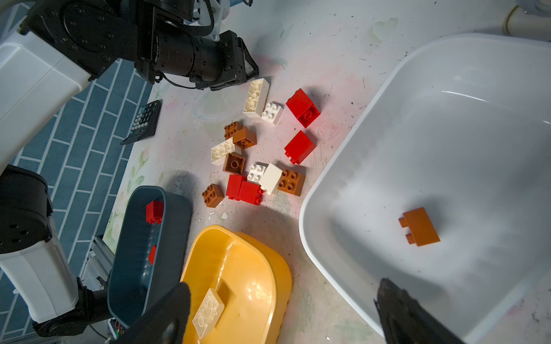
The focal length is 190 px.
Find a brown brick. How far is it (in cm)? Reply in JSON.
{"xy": [213, 195], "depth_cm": 36.7}
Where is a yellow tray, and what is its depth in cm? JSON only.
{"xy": [232, 264], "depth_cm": 33.4}
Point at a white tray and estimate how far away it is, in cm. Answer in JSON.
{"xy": [446, 146], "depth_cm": 21.6}
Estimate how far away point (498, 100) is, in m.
0.20
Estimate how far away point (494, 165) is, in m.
0.19
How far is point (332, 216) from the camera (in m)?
0.27
